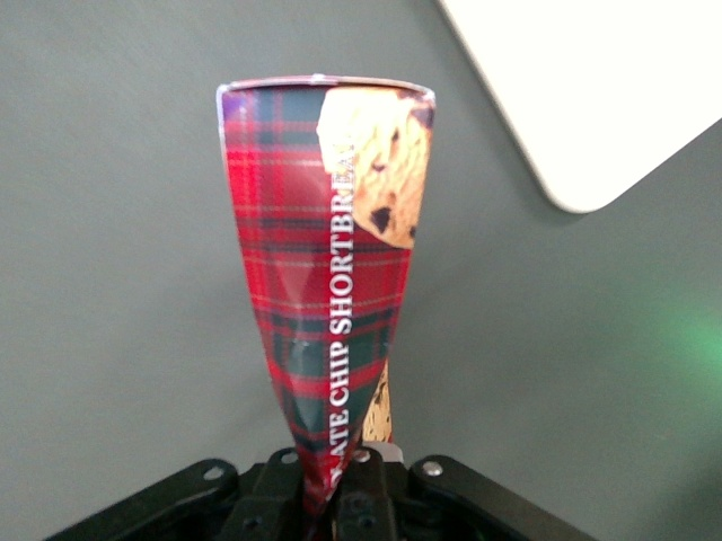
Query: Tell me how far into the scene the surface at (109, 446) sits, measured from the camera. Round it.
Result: 26 cm.
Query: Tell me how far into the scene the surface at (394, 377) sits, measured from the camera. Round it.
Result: 28 cm.
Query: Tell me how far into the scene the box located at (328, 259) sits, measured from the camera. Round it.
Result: 9 cm.
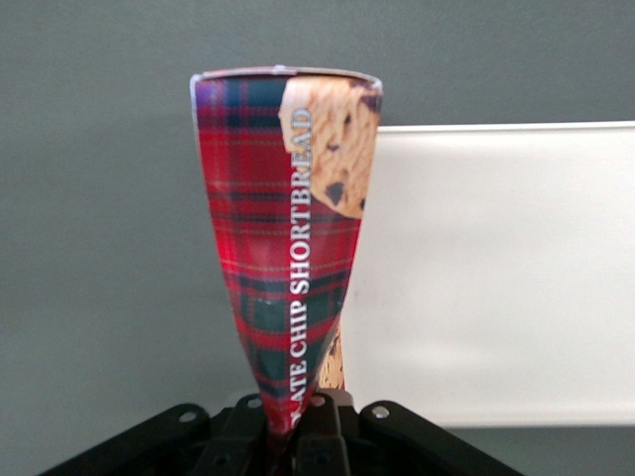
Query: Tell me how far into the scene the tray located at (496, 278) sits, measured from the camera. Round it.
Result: 29 cm.
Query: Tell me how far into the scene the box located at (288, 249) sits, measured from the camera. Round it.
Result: 9 cm.
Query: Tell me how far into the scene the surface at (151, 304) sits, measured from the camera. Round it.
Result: 31 cm.
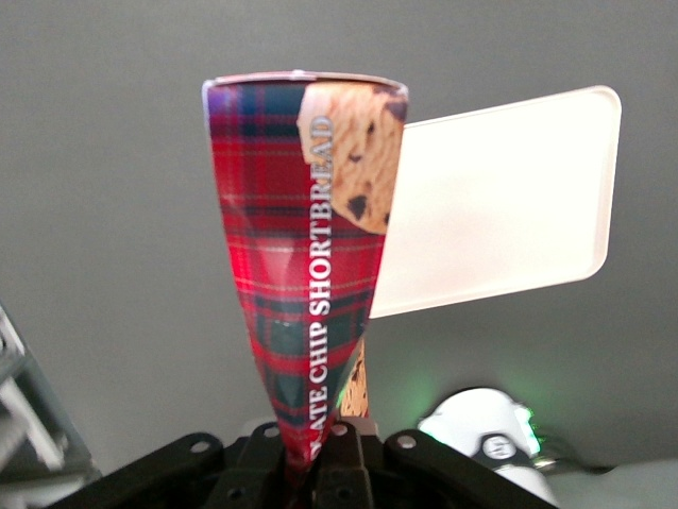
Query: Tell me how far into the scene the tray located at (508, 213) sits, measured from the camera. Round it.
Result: 55 cm.
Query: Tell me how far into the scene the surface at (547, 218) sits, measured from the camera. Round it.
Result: 56 cm.
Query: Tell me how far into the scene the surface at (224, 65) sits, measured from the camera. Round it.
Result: 47 cm.
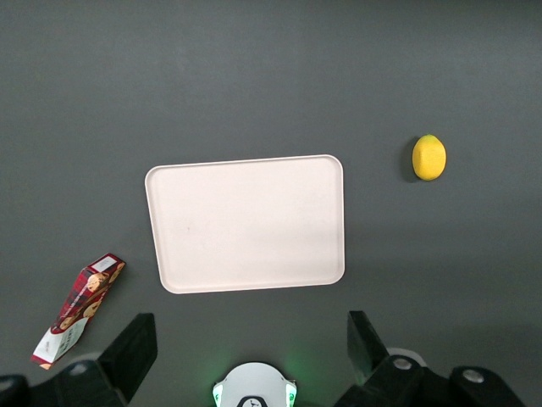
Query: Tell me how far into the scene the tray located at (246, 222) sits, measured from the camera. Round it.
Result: 64 cm.
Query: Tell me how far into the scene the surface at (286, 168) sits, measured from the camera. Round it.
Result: 62 cm.
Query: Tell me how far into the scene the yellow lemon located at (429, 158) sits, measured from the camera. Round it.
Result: 58 cm.
